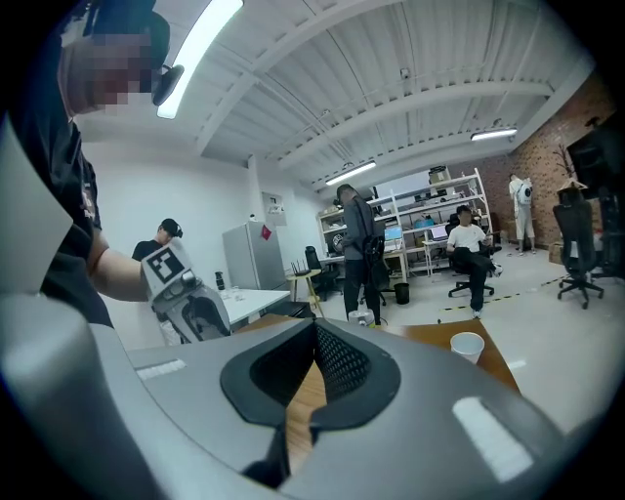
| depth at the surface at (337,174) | 3.80 m |
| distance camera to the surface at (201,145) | 1.48 m |
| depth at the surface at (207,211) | 1.68 m |
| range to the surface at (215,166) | 1.83 m |
